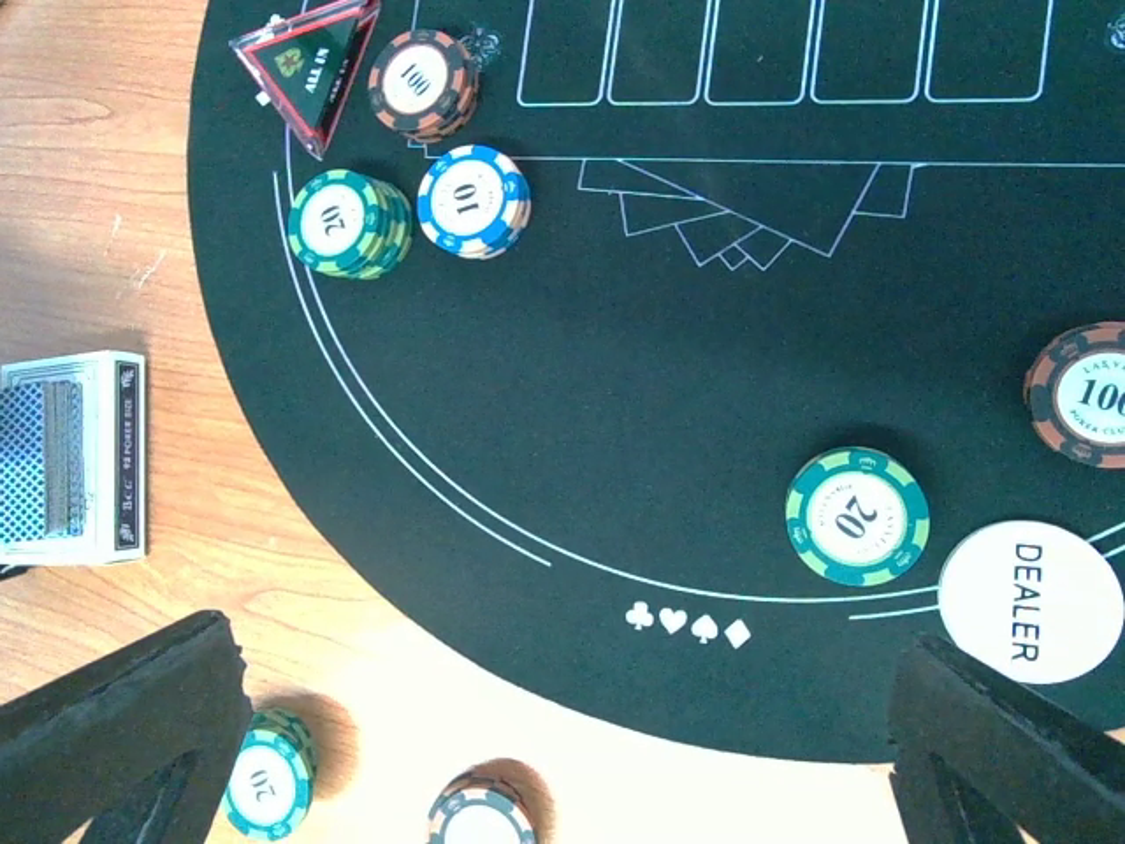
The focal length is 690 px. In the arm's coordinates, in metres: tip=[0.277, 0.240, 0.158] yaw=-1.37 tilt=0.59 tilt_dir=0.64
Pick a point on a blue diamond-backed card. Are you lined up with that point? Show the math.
Blue diamond-backed card: pixel (21, 403)
Spot straight below the gripper: (690, 555)
Offset right in the picture ≈ -0.262 m
Offset up in the picture ≈ 0.054 m
Picture right, in the arm's axes = (cos(yaw), sin(yaw)) = (cos(-1.37), sin(-1.37)) = (0.199, -0.980)
Picture up, in the arm's axes = (-sin(yaw), cos(yaw)) = (0.980, 0.199)
Move = offset right × picture right + offset up × picture up = -0.262 × (0.199, -0.980) + 0.054 × (0.980, 0.199) = (0.001, 0.268) m
Target = tip + move = (0.277, 0.240) + (0.001, 0.268) = (0.278, 0.508) m
Length of the move = √(0.001² + 0.268²) = 0.268 m
Lined up (within 0.02 m)? 0.268 ≥ 0.02, so no
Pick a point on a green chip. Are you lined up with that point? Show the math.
Green chip: pixel (856, 510)
Spot straight below the gripper: (690, 555)
Offset right in the picture ≈ 0.051 m
Offset up in the picture ≈ 0.016 m
Picture right, in the arm's axes = (cos(yaw), sin(yaw)) = (cos(-1.37), sin(-1.37)) = (0.199, -0.980)
Picture up, in the arm's axes = (-sin(yaw), cos(yaw)) = (0.980, 0.199)
Move = offset right × picture right + offset up × picture up = 0.051 × (0.199, -0.980) + 0.016 × (0.980, 0.199) = (0.026, -0.047) m
Target = tip + move = (0.277, 0.240) + (0.026, -0.047) = (0.303, 0.193) m
Length of the move = √(0.026² + (-0.047)²) = 0.054 m
Lined up (within 0.02 m)? 0.054 ≥ 0.02, so no
